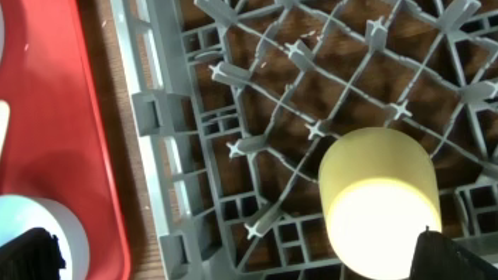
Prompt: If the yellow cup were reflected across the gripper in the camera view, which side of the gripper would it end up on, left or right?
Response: Left.

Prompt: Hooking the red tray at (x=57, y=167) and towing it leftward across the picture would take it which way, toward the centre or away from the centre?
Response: Away from the centre.

